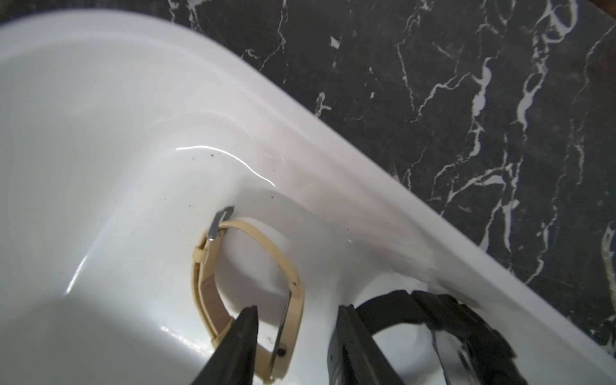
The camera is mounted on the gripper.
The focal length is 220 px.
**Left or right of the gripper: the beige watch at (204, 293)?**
Left.

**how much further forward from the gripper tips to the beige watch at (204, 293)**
0.7 cm.

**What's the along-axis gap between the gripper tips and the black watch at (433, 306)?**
0.9 cm.

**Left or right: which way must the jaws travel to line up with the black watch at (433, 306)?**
Right.

